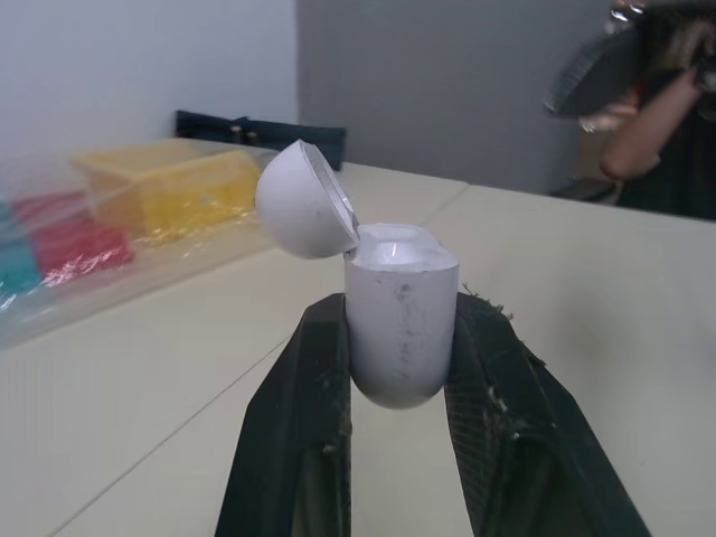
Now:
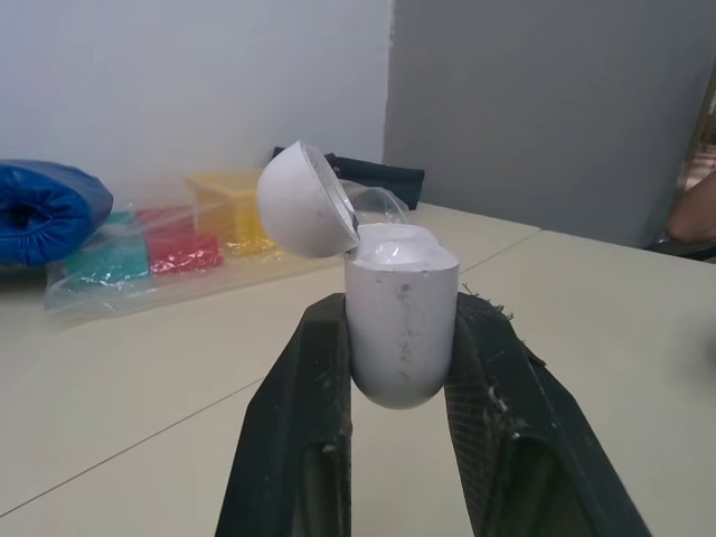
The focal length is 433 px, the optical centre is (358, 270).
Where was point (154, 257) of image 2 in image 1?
[48, 267]
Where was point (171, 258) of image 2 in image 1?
[70, 266]
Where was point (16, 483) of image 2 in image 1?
out of view
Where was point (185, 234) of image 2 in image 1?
[83, 233]
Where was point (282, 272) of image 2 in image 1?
[208, 263]
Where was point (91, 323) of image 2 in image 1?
out of view
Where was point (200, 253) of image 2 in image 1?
[107, 254]
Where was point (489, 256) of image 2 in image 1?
[425, 218]
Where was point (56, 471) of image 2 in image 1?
out of view
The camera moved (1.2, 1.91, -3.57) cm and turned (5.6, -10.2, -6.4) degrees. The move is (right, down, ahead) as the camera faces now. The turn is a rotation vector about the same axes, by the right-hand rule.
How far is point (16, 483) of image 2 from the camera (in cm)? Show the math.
Match in image 1: out of view, so can't triangulate
Depth by eye ~ 19.8 cm
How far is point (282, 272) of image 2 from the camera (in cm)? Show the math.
Match in image 1: (208, 263)
Lens distortion: small
Without the rotation = (208, 263) rotated by (-5.6, 10.2, 6.4) degrees = (289, 293)
Shift in y = 293 - 272 = 21 px
Pixels from centre = 293 - 270 = 23 px
Depth = (focal length * move down - pixels from centre * move ahead) / shift = (433 * 1.91 - 23 * (-3.57)) / 21 = (827.03 - (-82.11)) / 21 = 909.14 / 21 = 43.3 cm
